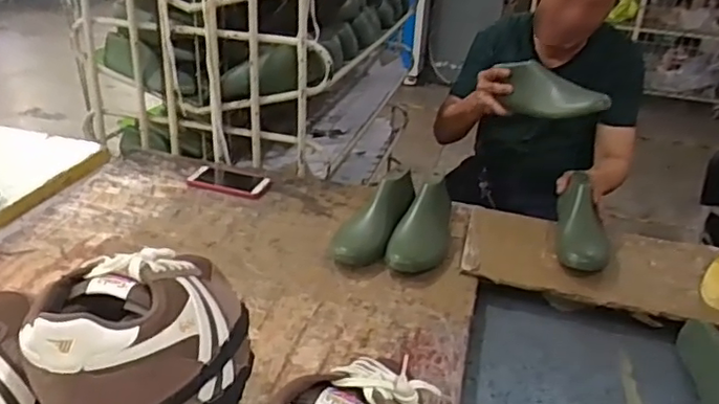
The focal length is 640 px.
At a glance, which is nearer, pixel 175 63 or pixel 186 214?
pixel 186 214

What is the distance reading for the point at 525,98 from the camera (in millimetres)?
1265

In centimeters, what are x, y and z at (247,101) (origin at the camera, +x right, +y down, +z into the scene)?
(-23.6, -21.4, 134.4)

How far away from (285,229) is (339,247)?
0.127 m

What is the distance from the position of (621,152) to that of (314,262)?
0.826m

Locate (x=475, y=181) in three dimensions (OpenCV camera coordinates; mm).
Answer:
(308, -54, 1688)

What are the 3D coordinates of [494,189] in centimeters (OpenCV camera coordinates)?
(35.4, -3.2, 166.8)

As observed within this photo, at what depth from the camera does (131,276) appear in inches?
21.26

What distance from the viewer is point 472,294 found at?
39.88 inches

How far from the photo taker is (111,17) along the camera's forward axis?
134.4 cm

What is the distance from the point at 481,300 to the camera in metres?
1.087

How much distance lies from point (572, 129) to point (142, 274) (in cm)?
125.2

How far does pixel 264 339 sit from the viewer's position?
884 mm

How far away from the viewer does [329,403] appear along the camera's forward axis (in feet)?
1.711

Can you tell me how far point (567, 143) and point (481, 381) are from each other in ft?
2.759

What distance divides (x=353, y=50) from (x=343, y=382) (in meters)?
1.111

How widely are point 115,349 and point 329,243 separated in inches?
25.87

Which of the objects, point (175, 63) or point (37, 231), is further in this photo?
point (175, 63)

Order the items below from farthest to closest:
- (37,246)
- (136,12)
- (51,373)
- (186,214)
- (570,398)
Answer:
(136,12)
(186,214)
(37,246)
(570,398)
(51,373)

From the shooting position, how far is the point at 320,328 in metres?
0.918

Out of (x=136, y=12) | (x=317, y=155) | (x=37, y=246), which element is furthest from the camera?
(x=317, y=155)

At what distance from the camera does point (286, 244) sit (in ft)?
3.598

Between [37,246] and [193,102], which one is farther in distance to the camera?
[193,102]
